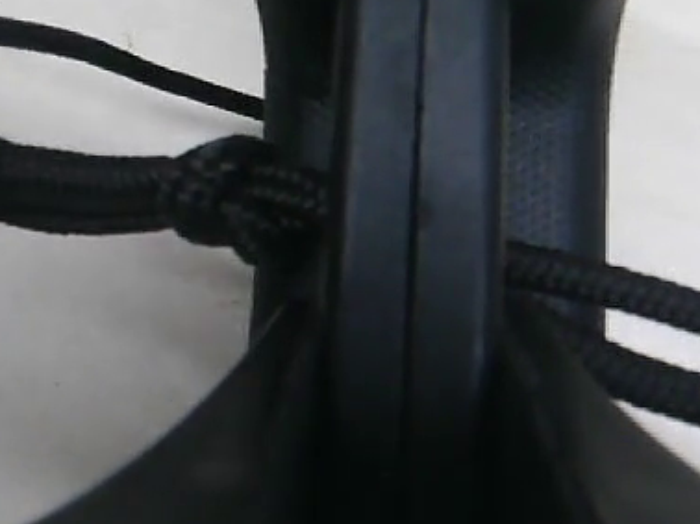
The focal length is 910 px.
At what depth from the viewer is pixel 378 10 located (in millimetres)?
104

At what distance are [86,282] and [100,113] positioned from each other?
0.06 metres

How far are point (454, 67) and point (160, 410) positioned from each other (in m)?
0.24

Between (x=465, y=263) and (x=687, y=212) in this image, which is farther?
(x=687, y=212)

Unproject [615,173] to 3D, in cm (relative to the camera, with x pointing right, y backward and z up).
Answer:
(9.2, -31.3, 3.1)

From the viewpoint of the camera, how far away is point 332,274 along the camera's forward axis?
103 mm

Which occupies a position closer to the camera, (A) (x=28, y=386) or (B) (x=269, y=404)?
(B) (x=269, y=404)

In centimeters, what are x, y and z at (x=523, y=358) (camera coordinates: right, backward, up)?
(1.9, -10.2, -1.1)

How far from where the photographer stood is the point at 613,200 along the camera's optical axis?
313 millimetres

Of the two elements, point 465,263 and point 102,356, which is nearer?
point 465,263

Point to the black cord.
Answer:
[82,186]

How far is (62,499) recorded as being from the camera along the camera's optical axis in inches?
12.63

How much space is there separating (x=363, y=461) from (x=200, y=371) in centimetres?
22.3

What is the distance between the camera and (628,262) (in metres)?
0.31

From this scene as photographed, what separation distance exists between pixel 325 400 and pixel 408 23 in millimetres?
44

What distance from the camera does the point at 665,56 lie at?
31.4cm

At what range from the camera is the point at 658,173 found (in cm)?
31.4

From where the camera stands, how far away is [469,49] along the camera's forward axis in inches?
4.07
